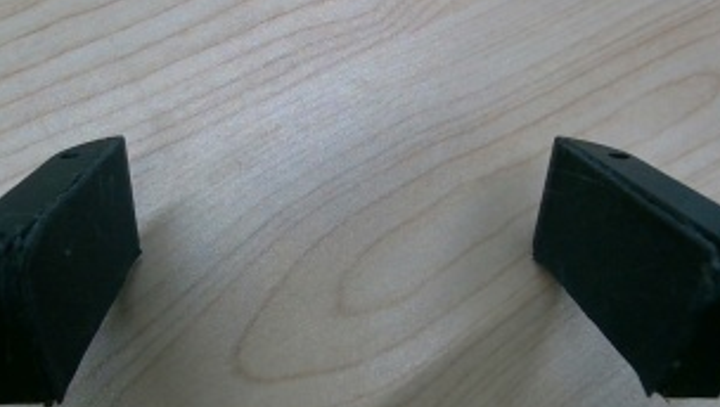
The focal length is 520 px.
From the camera, how far is the surface at (27, 3) in cm? Answer in a sentence.
It's roughly 11.6 cm from the lens.

Which one's nearer, the surface at (515, 57) or the surface at (534, 405)? Tell me briefly.
Going with the surface at (534, 405).

what depth is the surface at (290, 209) at
(Unit: cm) Tell me briefly.
Close to 10.4 cm.

farther from camera: the surface at (230, 370) than the surface at (571, 128)? (Y/N)
N

I want to know how far the surface at (39, 126) is from the camera. (Unit: cm) Answer in a sentence.
It's 10.4 cm away.

